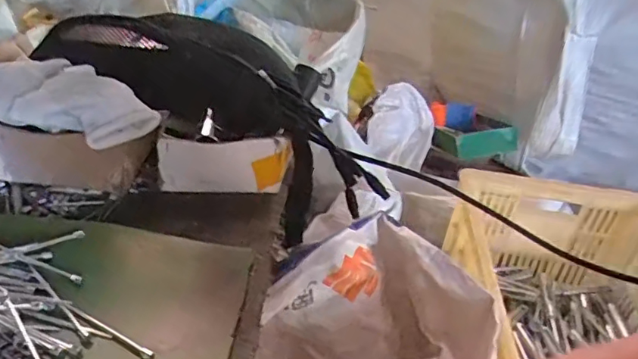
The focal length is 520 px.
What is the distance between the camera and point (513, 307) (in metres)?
0.85

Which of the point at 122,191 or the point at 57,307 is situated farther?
the point at 122,191

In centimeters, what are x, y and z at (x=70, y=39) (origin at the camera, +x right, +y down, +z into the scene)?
(-25.5, -14.4, 52.3)

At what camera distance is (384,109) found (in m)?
1.13

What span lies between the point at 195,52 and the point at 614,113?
3.394 feet

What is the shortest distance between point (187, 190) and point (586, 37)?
3.364 ft

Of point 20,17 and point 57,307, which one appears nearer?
point 57,307

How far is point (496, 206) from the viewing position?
0.86 metres

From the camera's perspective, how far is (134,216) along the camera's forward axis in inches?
19.75

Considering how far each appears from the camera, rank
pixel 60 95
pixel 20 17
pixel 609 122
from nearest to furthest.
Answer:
pixel 60 95
pixel 609 122
pixel 20 17

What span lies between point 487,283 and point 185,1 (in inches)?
27.69

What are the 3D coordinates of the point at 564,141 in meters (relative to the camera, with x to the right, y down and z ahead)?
(0.515, -0.081, 1.128)

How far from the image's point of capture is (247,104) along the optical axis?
0.52 m

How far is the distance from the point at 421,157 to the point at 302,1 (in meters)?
0.48

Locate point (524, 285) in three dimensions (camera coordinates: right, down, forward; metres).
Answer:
(0.343, 0.177, 0.902)

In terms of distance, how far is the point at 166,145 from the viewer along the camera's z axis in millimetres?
492

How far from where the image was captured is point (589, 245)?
85.5 cm

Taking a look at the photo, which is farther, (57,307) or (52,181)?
(52,181)

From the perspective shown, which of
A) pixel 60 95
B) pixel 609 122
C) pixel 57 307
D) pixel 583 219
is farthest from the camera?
pixel 609 122

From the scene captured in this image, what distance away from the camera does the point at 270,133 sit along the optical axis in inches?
20.41

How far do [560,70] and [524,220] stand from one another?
457mm

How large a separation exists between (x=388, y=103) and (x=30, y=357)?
91.9cm

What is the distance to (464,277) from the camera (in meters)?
0.62
